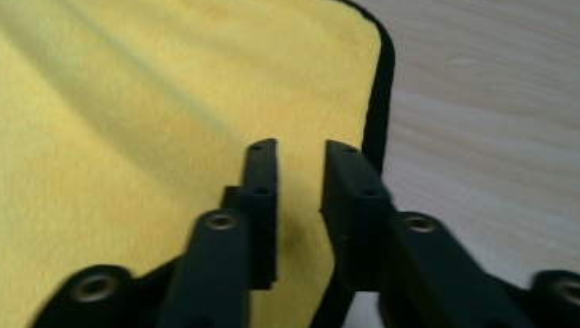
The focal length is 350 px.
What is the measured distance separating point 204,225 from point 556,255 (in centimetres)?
14.1

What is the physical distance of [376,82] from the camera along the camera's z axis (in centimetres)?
17.6

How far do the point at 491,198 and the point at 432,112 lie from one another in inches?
1.87

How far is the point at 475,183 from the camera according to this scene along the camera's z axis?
0.496 ft

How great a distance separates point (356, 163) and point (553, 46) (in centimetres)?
19.6

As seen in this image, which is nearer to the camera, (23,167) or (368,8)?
(23,167)

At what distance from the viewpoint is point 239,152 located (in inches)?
5.37

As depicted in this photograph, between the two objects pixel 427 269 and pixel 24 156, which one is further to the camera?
pixel 24 156

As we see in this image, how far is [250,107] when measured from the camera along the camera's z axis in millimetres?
155

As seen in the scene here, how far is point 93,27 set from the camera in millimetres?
171

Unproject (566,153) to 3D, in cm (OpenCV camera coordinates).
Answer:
(12.9, -0.5, 16.7)

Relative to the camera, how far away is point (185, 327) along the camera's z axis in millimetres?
46

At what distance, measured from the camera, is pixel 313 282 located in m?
0.095

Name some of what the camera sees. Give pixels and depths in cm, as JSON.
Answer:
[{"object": "cloth", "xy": [93, 110], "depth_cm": 14.6}, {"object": "black hem", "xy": [381, 69], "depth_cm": 18.1}]

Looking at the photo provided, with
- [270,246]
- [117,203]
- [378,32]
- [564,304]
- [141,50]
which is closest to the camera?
[564,304]

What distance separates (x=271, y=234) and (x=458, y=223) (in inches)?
3.75

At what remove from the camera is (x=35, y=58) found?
0.513 ft

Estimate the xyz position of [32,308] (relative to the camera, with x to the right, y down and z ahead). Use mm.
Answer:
(-81, 45, 104)
